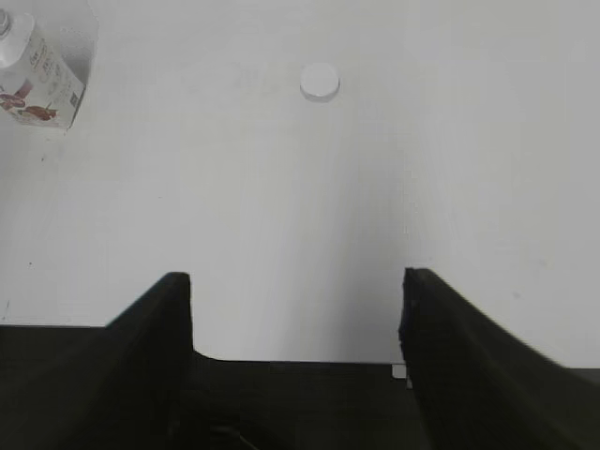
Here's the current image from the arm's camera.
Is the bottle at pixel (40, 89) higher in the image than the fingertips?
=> Yes.
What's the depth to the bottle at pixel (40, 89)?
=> The camera is 40.3 centimetres from the bottle at pixel (40, 89).
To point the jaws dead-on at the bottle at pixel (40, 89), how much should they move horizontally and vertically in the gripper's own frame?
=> 21.7 centimetres left and 0.0 centimetres up should do it.
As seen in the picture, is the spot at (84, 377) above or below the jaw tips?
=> In the picture, the spot at (84, 377) is below the jaw tips.
